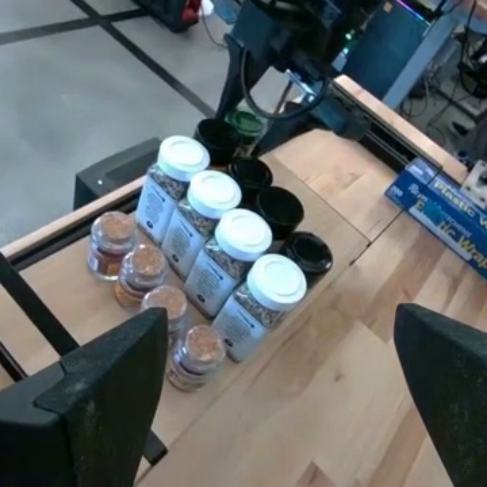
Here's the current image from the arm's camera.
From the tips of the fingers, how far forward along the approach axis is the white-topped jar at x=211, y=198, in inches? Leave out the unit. 10.2
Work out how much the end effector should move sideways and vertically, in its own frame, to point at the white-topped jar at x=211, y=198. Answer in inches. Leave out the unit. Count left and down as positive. [1.3, 1.2]
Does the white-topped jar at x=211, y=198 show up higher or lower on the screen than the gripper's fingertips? higher
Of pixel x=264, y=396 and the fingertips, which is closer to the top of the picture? the fingertips
